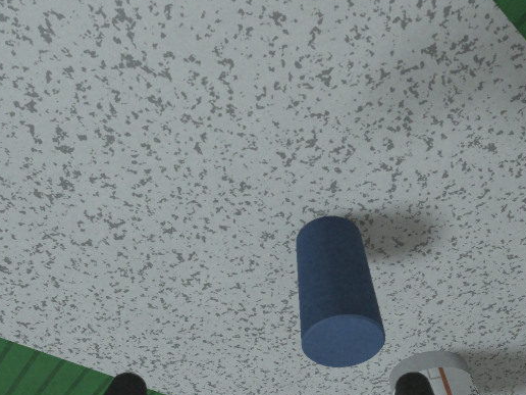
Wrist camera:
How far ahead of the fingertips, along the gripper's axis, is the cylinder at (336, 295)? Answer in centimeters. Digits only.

9.4

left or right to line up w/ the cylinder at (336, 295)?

right

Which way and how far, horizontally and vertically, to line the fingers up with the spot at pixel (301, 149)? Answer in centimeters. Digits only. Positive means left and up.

-0.6, 4.4

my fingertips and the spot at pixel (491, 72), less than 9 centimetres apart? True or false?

False.

